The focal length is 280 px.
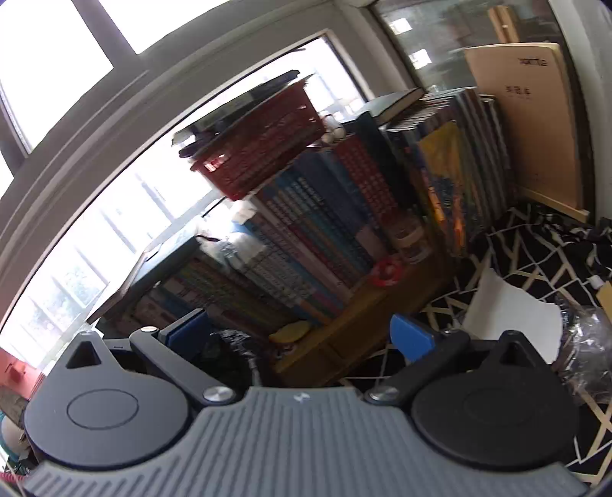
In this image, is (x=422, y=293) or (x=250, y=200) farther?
(x=422, y=293)

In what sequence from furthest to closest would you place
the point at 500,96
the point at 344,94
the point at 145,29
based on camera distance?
the point at 344,94, the point at 145,29, the point at 500,96

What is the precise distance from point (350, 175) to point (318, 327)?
0.242 metres

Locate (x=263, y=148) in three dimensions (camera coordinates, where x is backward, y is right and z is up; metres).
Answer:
(-0.384, -0.057, 0.135)

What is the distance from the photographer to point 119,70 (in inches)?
13.72

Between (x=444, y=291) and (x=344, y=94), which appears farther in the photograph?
(x=344, y=94)

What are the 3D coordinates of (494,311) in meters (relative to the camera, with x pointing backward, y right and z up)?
(-0.333, 0.274, -0.095)

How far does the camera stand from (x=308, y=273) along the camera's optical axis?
413mm

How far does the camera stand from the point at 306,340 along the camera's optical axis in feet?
1.426

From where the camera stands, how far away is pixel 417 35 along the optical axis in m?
0.408

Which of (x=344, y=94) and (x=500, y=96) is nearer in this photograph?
(x=500, y=96)

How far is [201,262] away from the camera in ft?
1.356

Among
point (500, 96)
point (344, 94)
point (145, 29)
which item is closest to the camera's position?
point (500, 96)

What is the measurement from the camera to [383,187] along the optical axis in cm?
42.3

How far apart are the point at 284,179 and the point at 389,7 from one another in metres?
0.429

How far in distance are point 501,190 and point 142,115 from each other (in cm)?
65.0

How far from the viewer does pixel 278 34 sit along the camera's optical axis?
1.458 feet

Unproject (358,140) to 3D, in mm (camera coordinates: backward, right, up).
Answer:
(-393, 81, 154)

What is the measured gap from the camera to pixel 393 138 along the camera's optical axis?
0.370 m

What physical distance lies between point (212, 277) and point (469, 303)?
1.342ft

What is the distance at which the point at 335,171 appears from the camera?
0.404 metres

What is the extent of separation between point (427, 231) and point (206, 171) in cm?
35.0

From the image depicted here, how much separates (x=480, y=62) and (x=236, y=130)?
0.395 m
